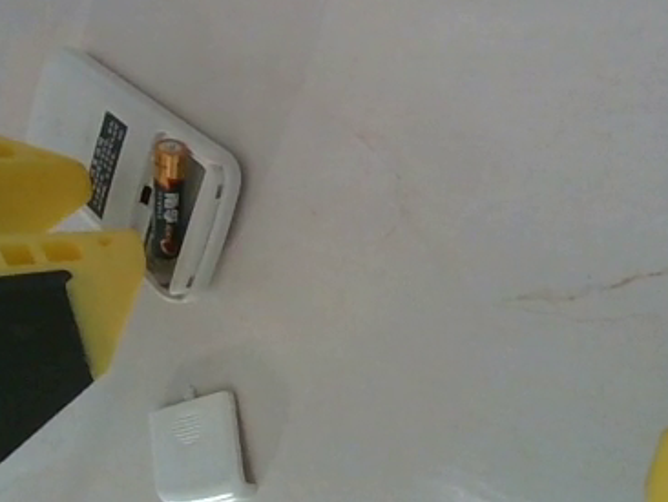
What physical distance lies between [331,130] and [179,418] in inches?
4.56

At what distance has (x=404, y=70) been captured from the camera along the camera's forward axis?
0.621 ft

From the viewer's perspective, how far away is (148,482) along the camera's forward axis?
10.73 inches

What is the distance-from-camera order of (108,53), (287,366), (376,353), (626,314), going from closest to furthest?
(626,314), (376,353), (287,366), (108,53)

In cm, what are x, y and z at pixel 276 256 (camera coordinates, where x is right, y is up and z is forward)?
(-1.8, -0.2, 22.4)

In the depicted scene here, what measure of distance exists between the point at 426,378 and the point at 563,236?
0.051 metres

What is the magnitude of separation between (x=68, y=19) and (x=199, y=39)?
4.04 inches

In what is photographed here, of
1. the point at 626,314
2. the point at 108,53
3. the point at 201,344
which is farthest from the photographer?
the point at 108,53

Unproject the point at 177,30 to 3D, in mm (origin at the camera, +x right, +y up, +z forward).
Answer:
(-58, 81, 256)

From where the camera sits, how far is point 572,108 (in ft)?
0.523

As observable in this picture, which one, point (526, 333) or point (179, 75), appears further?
point (179, 75)

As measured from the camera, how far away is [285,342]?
22.1 centimetres

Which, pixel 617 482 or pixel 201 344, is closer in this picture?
pixel 617 482

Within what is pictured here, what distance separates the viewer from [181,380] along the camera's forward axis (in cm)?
25.7

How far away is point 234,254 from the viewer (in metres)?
0.237

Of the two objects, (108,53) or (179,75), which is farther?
(108,53)

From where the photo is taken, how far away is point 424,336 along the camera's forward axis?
0.615 ft

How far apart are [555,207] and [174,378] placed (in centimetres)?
15.6

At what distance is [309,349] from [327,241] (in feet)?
0.107

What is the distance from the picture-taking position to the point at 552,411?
16.5cm

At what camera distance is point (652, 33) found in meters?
0.148

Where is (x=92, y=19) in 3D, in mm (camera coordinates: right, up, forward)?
(-105, 101, 299)

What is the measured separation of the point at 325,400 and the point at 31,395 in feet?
0.264
